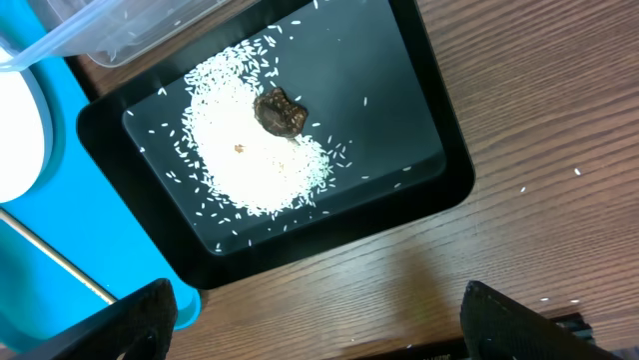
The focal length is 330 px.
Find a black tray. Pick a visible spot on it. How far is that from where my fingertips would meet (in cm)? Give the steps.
Where the fingertips would meet: pixel (316, 297), depth ≈ 9.5 cm
Black tray: pixel (357, 55), depth ≈ 24.6 cm
Ahead = object depth − fingertip depth = 24.6 − 9.5 = 15.1 cm
Right of the fingertips ≈ 3.2 cm
Down from the fingertips ≈ -12.9 cm
Distance = √(ahead² + right² + down²) = √(15.1² + 3.2² + (-12.9)²) = 20.1 cm
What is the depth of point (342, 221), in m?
0.294
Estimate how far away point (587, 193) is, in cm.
26.7
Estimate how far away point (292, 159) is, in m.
0.283
